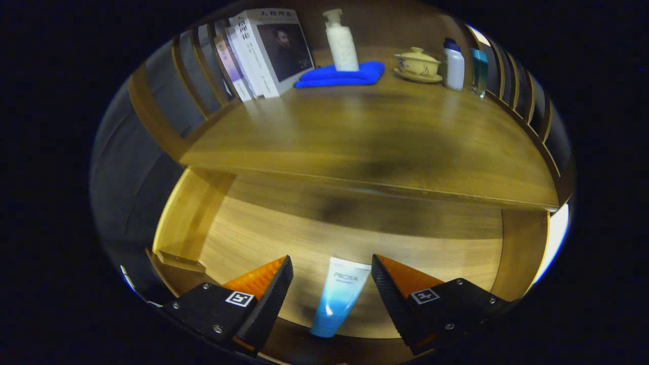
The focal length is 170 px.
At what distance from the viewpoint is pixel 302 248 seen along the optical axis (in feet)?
0.603

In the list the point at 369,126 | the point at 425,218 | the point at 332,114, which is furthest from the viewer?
the point at 425,218

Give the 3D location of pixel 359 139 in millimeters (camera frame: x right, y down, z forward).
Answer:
(22, -41, 114)

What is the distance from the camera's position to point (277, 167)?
114mm

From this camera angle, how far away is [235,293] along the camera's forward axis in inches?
2.49

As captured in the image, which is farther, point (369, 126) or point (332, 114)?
point (332, 114)

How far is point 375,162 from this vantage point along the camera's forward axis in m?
0.098

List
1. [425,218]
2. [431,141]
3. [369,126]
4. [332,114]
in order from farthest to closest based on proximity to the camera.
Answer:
[425,218] > [332,114] > [369,126] > [431,141]

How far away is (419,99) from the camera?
14.3 centimetres

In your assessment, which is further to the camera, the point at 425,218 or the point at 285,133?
the point at 425,218

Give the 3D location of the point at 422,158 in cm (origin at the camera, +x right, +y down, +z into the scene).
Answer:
(6.0, -2.3, 9.3)

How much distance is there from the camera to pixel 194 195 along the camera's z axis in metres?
0.193

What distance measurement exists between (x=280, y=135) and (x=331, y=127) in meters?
0.047

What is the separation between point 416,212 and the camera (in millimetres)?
181

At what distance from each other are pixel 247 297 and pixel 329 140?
0.427 feet

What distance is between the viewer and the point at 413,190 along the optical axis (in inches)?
3.28

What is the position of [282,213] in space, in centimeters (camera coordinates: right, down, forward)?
(-6.1, 3.7, 21.3)

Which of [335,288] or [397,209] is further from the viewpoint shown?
[397,209]

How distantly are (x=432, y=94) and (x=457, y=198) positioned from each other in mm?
178

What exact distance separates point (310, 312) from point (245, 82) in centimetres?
42.2

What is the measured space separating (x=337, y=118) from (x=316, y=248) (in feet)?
0.525

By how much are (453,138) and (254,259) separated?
0.262 meters

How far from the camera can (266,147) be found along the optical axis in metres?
0.132
